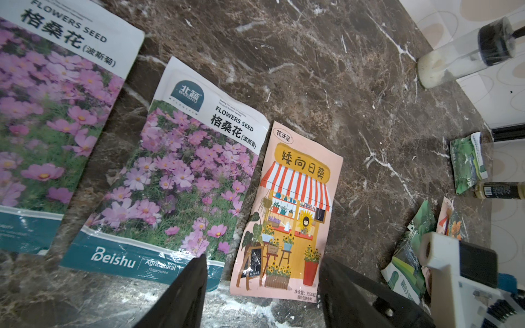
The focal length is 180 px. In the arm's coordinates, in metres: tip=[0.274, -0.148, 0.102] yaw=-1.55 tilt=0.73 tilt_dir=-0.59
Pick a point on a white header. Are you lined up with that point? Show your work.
White header: pixel (75, 24)
Where the gripper would land if it went straight down: (218, 232)
Gap right in the picture ≈ -0.109 m
Gap up in the picture ≈ 0.149 m
Picture right, in the arm's axes = (cos(yaw), sin(yaw)) = (cos(-1.55), sin(-1.55)) = (0.021, -1.000)
Picture up, in the arm's axes = (-sin(yaw), cos(yaw)) = (1.000, 0.021)
Move = gap right · picture right + gap up · picture up = -0.109 · (0.021, -1.000) + 0.149 · (1.000, 0.021) = (0.147, 0.112) m
New position = tip + move = (0.274, -0.148) + (0.147, 0.112) = (0.421, -0.036) m
Length of the move = √(0.147² + 0.112²) = 0.185 m
Lined up (within 0.02 m)? 0.185 ≥ 0.02, so no
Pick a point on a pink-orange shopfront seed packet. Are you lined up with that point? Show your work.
Pink-orange shopfront seed packet: pixel (281, 249)
Where the gripper would land if it went straight down: (218, 232)
Gap right in the picture ≈ 0.071 m
Gap up in the picture ≈ -0.026 m
Picture right, in the arm's axes = (cos(yaw), sin(yaw)) = (cos(-1.55), sin(-1.55)) = (0.021, -1.000)
Picture up, in the arm's axes = (-sin(yaw), cos(yaw)) = (1.000, 0.021)
Move = gap right · picture right + gap up · picture up = 0.071 · (0.021, -1.000) + (-0.026) · (1.000, 0.021) = (-0.025, -0.072) m
New position = tip + move = (0.274, -0.148) + (-0.025, -0.072) = (0.249, -0.220) m
Length of the move = √((-0.025)² + (-0.072)²) = 0.076 m
Lined up (within 0.02 m)? 0.076 ≥ 0.02, so no
